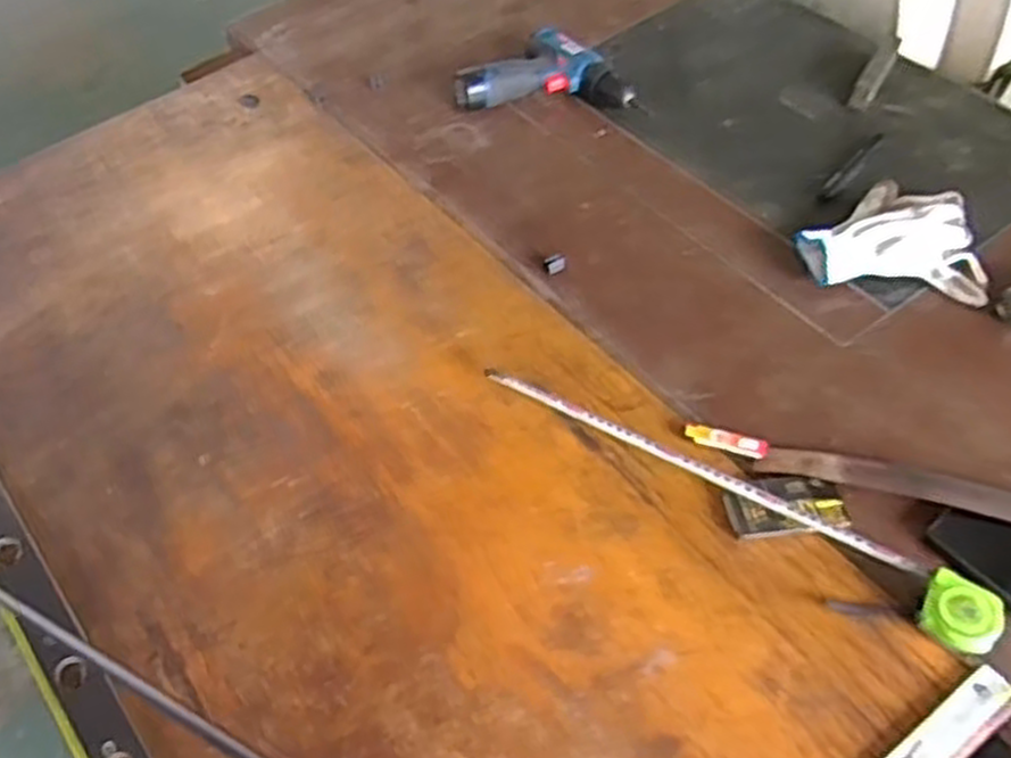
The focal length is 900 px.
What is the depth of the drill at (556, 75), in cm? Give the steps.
Opposite edges: (454, 88), (633, 89)
True size ≈ 23.5 cm
Apparent size = √((633 - 454)² + (89 - 88)²) = 179 px
Depth = focal length × true size / apparent size = 900 × 23.5 / 179 = 118.2 cm
